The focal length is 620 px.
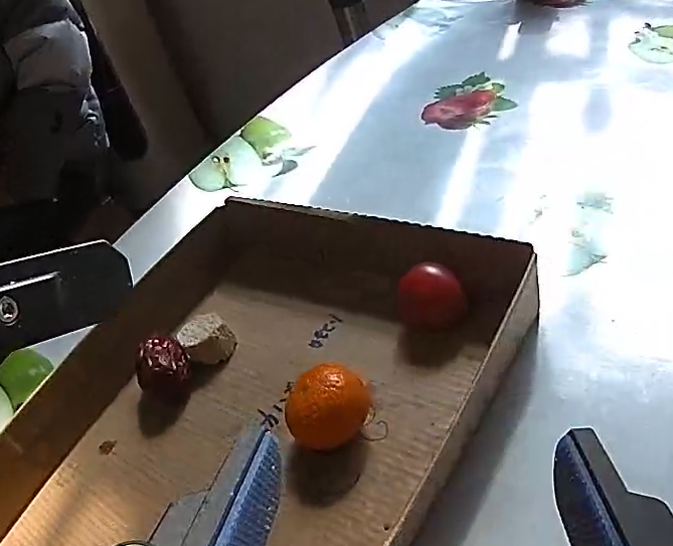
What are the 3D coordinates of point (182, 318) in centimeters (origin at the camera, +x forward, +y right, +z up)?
(36.0, -9.2, -2.7)

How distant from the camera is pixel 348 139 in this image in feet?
1.527

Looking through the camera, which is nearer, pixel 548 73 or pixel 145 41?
pixel 548 73

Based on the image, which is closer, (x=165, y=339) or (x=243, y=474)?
(x=243, y=474)

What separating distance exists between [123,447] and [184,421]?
3.8 centimetres

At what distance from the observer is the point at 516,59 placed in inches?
19.05

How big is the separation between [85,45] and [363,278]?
84.6 centimetres

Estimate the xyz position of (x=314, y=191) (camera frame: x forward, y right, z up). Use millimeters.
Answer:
(421, -16, 56)

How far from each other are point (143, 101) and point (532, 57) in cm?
163.2

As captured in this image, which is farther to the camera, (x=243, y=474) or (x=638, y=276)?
(x=638, y=276)

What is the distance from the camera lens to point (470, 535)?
0.208 meters

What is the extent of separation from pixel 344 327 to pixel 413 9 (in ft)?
1.445

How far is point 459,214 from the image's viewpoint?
1.152ft

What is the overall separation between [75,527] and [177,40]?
2.010m

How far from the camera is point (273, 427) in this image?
0.273m

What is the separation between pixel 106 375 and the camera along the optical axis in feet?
1.068

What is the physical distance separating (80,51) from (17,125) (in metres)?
0.159

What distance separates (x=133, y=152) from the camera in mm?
1850

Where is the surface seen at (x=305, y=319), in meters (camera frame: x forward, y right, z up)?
(0.322, -0.016, -0.024)

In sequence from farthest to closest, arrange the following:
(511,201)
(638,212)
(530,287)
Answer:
(511,201) → (638,212) → (530,287)

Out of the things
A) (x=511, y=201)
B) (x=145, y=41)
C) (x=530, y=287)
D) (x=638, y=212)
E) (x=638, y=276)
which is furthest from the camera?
(x=145, y=41)

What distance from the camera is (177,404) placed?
30.5 centimetres

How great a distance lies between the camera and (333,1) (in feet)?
3.793
